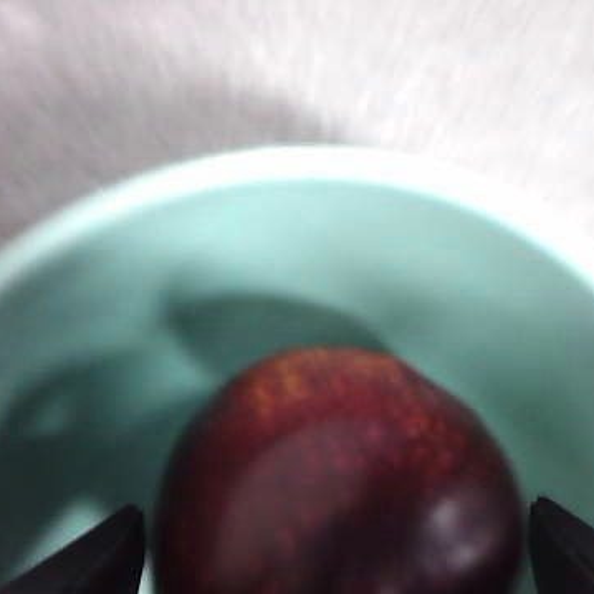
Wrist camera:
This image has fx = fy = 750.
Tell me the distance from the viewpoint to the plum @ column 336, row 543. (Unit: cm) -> 9.6
